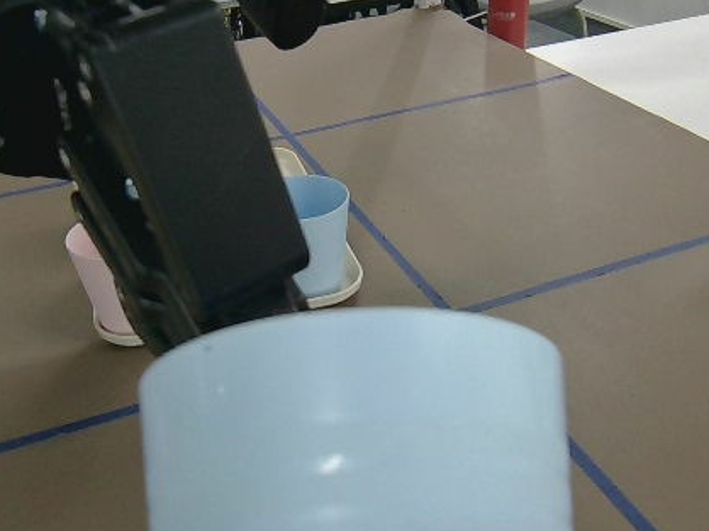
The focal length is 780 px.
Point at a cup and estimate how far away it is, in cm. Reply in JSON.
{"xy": [357, 467], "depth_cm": 13.0}
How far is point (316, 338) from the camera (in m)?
0.134
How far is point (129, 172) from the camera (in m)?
0.178
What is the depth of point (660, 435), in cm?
50.1
